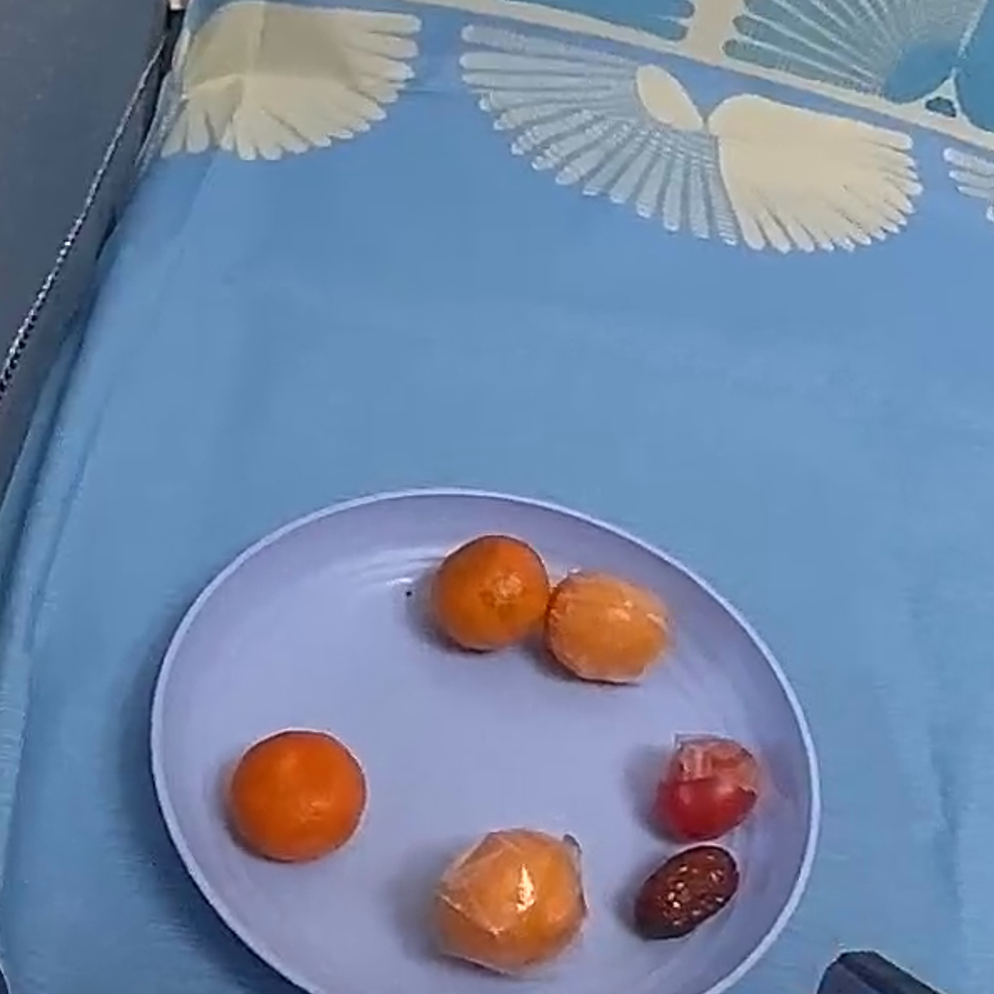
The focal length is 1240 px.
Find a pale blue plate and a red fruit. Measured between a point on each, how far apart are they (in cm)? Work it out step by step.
Pale blue plate: pixel (312, 634), depth ≈ 39.5 cm
Red fruit: pixel (711, 778), depth ≈ 35.7 cm
Difference in the image plane ≈ 12.7 cm
Depth difference = 39.5 - 35.7 = 3.8 cm
Total distance = √(difference in the image plane² + depth difference²) = √(12.7² + 3.8²) = 13.3 cm
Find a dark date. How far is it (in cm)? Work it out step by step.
Pixel: (702, 874)
Edges: (638, 927), (731, 857)
Size in the image = √((731 - 638)² + (927 - 857)²) = 116 px
Physical size ≈ 3.4 cm
Distance from the camera = focal length · physical size / size in the image = 1240 · 3.4 / 116 = 36.3 cm
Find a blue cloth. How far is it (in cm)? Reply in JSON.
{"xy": [859, 437], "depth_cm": 50.8}
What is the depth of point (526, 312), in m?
0.530
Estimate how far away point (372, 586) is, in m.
0.411
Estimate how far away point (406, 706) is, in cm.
38.7
